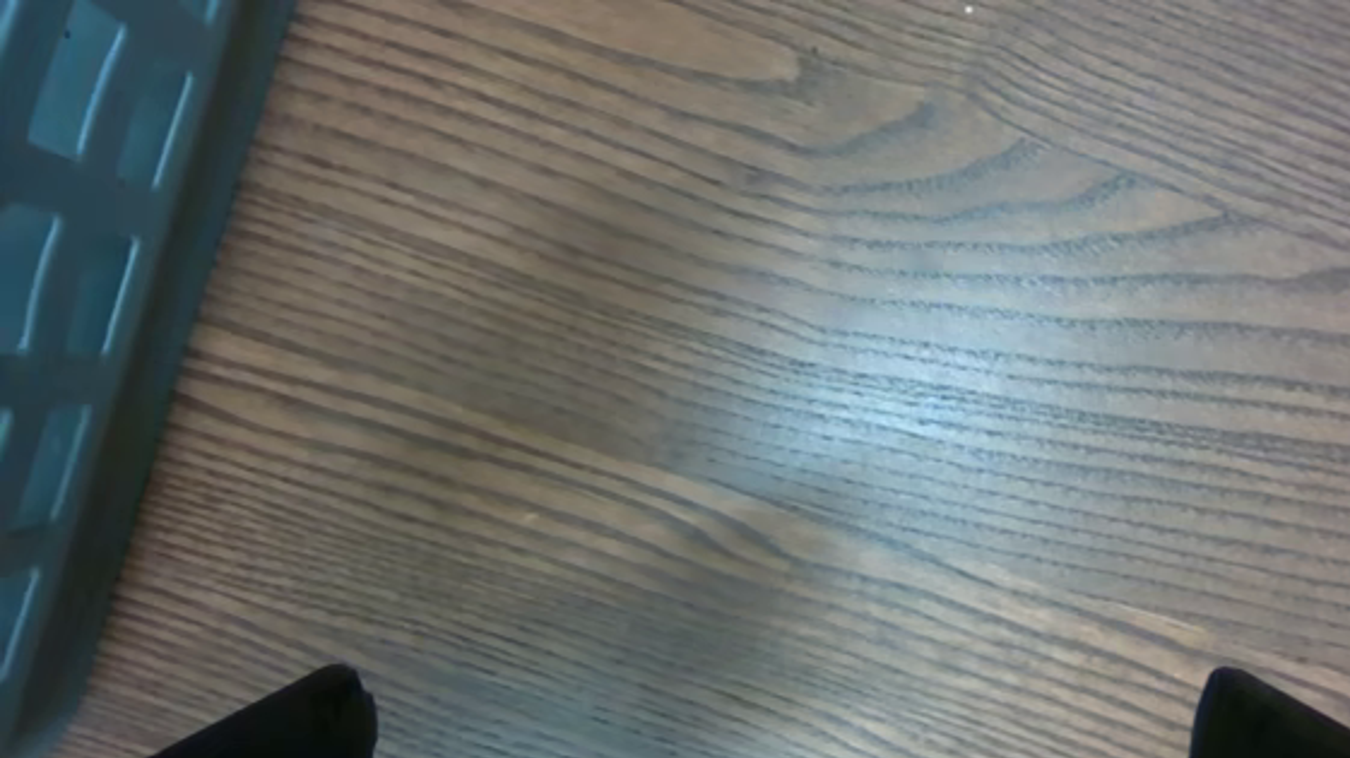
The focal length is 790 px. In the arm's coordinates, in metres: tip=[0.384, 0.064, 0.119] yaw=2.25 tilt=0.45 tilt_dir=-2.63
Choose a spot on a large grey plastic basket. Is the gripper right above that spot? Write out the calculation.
Large grey plastic basket: at (135, 75)
Where the gripper would land: (734, 547)
Offset right in the picture ≈ -0.116 m
Offset up in the picture ≈ 0.100 m
Picture right, in the arm's axes = (cos(yaw), sin(yaw)) = (cos(2.25), sin(2.25)) = (-0.628, 0.778)
Picture up, in the arm's axes = (-sin(yaw), cos(yaw)) = (-0.778, -0.628)
Move = offset right * picture right + offset up * picture up = -0.116 * (-0.628, 0.778) + 0.100 * (-0.778, -0.628) = (-0.005, -0.153) m
Goal = tip + move = (0.384, 0.064) + (-0.005, -0.153) = (0.379, -0.089) m
Distance to move = sqrt((-0.005)^2 + (-0.153)^2) = 0.153 m
Lined up (within 0.02 m)? 0.153 >= 0.02, so no
